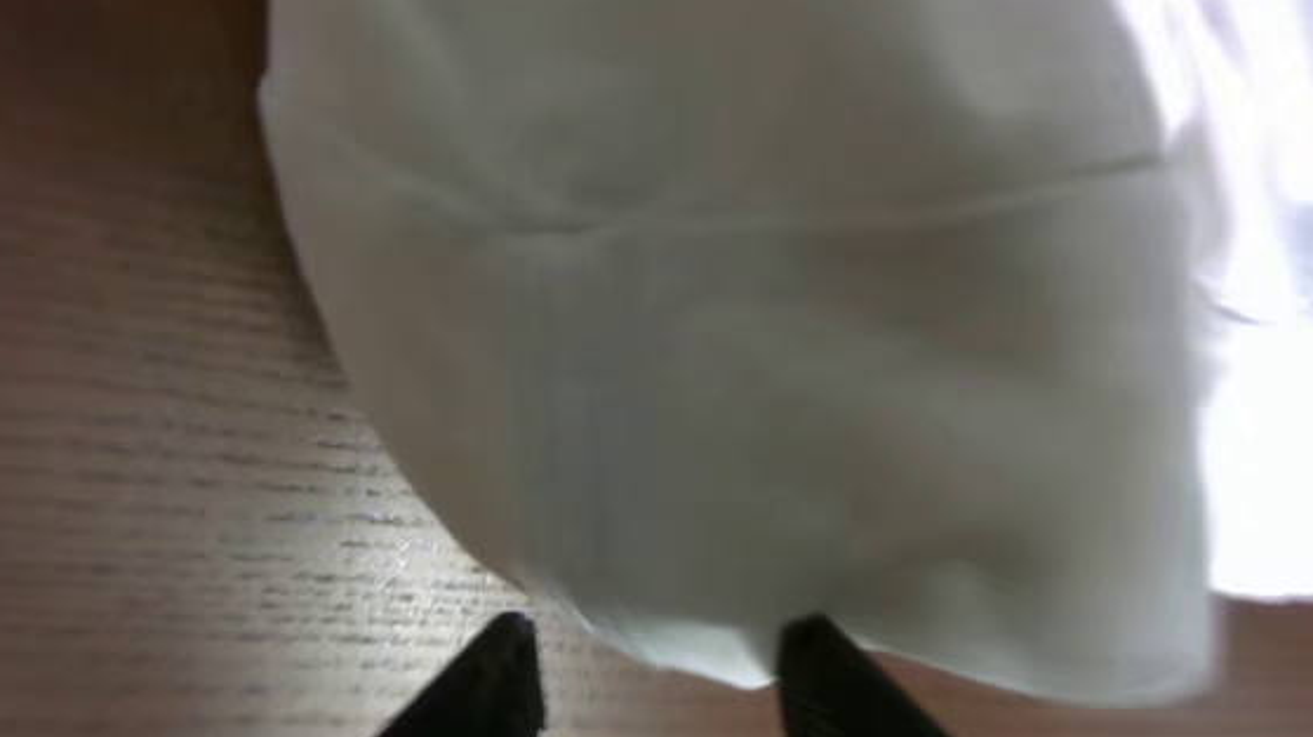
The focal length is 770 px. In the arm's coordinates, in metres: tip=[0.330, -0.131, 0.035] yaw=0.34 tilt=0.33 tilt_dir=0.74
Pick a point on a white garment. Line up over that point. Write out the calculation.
White garment: at (742, 215)
Spot straight below the gripper: (596, 522)
Offset right in the picture ≈ 0.026 m
Offset up in the picture ≈ 0.048 m
Picture right, in the arm's axes = (cos(yaw), sin(yaw)) = (cos(0.34), sin(0.34)) = (0.943, 0.333)
Picture up, in the arm's axes = (-sin(yaw), cos(yaw)) = (-0.333, 0.943)
Move = offset right × picture right + offset up × picture up = 0.026 × (0.943, 0.333) + 0.048 × (-0.333, 0.943) = (0.009, 0.054) m
New position = tip + move = (0.330, -0.131) + (0.009, 0.054) = (0.339, -0.077) m
Length of the move = √(0.009² + 0.054²) = 0.055 m
Lined up before moving (within 0.02 m)? 0.055 ≥ 0.02, so no
